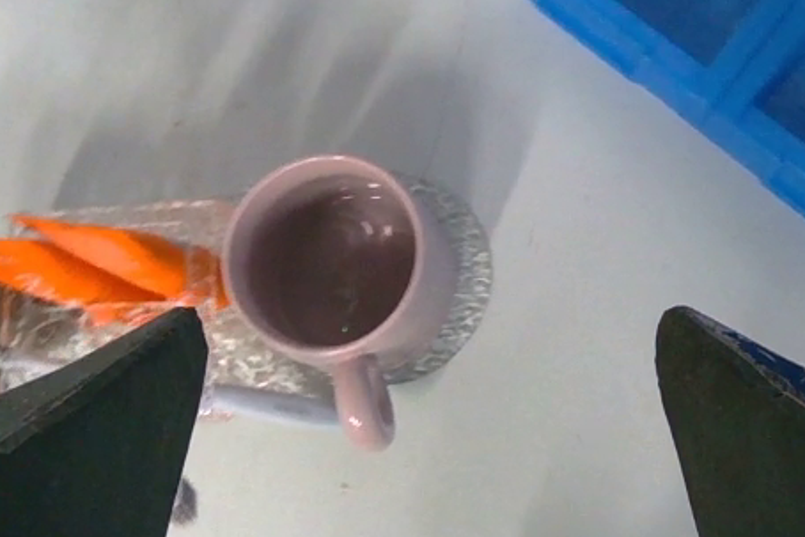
Going 30 centimetres along the direction the fingers point: short of the orange packet at (171, 270) still? Return a boolean. Answer: False
Based on this wrist cam shot, is the orange packet at (171, 270) left of where the TCP is now? Return a boolean. Answer: True
